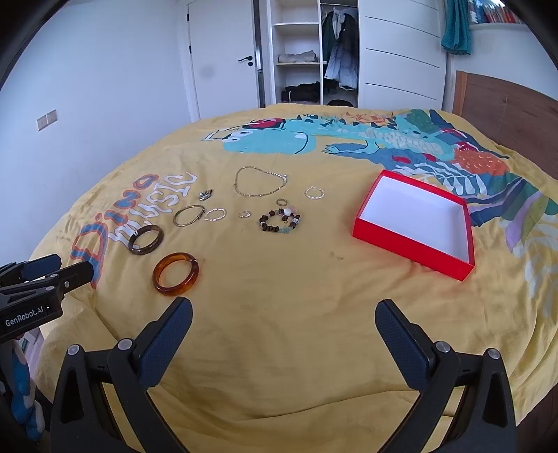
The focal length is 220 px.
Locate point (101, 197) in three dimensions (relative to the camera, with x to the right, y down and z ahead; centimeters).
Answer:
(-60.7, -13.5, 51.6)

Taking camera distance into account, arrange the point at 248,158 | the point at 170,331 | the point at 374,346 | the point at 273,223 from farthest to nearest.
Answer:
the point at 248,158, the point at 273,223, the point at 374,346, the point at 170,331

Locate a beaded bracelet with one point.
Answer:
[279, 220]

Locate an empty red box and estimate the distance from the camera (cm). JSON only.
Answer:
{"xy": [414, 227], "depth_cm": 34.0}

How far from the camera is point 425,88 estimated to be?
1107 millimetres

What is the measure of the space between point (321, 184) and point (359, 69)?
142.3 centimetres

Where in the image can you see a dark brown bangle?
(145, 239)

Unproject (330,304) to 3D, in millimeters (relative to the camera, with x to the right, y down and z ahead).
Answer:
(57, 81, 248)

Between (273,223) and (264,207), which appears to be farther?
(264,207)

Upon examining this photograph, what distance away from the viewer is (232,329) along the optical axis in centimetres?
22.6

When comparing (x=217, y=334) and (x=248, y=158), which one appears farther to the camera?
(x=248, y=158)

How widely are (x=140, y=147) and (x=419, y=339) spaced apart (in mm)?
2182

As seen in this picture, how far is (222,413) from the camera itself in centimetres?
15.5

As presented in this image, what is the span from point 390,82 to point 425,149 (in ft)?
3.432

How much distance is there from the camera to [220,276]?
0.928ft

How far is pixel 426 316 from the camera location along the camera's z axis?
21.7 cm

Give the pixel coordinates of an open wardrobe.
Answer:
(314, 52)

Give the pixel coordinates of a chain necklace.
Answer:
[259,181]

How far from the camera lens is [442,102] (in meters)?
1.149

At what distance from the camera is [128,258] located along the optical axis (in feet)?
1.010

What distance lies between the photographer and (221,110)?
6.594ft

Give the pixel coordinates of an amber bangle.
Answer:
(175, 274)

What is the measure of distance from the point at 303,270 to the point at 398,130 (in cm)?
88.0
